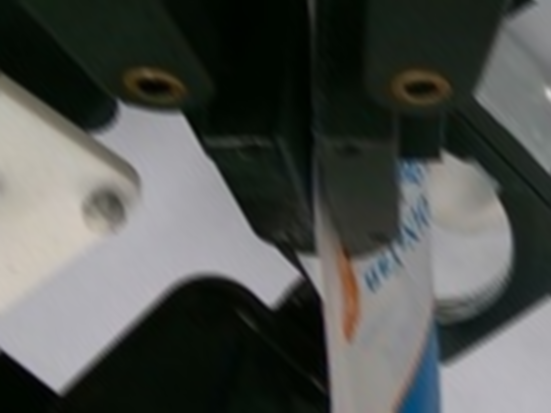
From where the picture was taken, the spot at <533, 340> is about 28.0 centimeters away.
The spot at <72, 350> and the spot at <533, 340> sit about 26.9 centimeters from each other.
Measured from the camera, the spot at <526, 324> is 27.8 centimeters away.
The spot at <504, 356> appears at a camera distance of 29.1 centimeters.
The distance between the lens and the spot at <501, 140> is 17.0 centimeters.
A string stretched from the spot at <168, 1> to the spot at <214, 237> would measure 27.3 centimeters.
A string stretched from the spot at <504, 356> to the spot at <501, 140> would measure 15.2 centimeters.
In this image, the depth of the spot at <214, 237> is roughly 33.6 centimeters.
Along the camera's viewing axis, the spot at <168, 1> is 6.5 centimeters out.
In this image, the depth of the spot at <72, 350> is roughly 43.0 centimeters.
